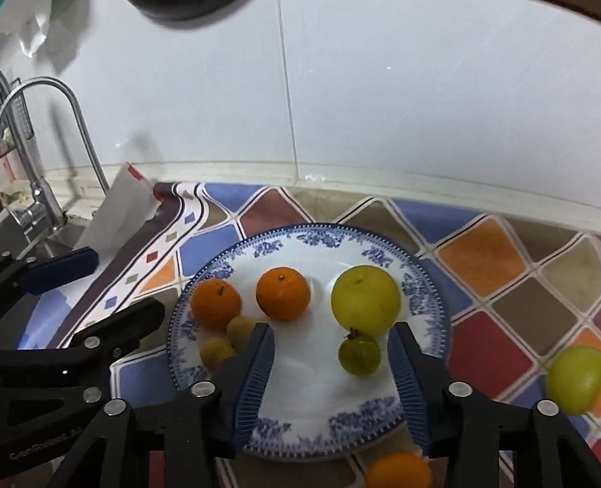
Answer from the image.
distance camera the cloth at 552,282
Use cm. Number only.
22.2

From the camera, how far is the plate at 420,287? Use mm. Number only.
234

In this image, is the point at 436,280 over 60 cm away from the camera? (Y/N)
N.

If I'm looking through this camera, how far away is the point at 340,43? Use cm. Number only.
22.7

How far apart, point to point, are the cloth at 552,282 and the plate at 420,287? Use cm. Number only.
14.3

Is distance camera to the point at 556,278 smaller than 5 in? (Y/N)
N.

